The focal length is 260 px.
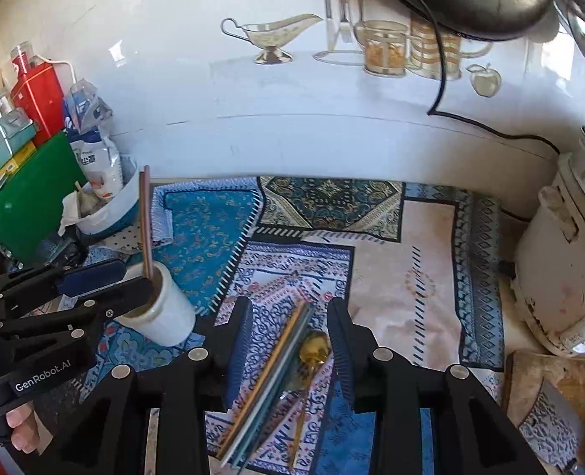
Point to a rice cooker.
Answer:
[576,267]

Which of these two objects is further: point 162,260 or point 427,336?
point 162,260

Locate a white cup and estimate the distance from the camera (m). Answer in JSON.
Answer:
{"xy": [168, 312], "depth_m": 0.271}

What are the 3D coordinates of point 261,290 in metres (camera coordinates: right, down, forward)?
(-0.044, 0.074, 0.360)

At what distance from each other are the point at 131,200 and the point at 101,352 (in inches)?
11.36

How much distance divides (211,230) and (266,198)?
117 millimetres

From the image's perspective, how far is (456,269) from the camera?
345 millimetres

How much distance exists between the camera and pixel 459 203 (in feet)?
1.178

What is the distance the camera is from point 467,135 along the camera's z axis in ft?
0.942

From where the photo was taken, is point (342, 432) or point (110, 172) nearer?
point (342, 432)

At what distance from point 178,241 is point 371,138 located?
0.371 meters

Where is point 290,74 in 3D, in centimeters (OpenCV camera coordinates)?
(-0.2, -21.9, 30.0)

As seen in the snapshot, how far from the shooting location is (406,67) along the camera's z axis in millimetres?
249

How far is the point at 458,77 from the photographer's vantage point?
0.759ft

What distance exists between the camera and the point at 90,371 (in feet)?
0.921

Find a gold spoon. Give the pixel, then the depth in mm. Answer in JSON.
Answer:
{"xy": [313, 349], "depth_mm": 294}

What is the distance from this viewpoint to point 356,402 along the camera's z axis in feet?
0.208

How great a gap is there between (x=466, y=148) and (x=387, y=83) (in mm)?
151

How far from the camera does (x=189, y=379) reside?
6.3 cm

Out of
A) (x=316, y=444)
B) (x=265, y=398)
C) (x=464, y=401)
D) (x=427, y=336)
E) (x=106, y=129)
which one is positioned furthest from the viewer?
(x=106, y=129)
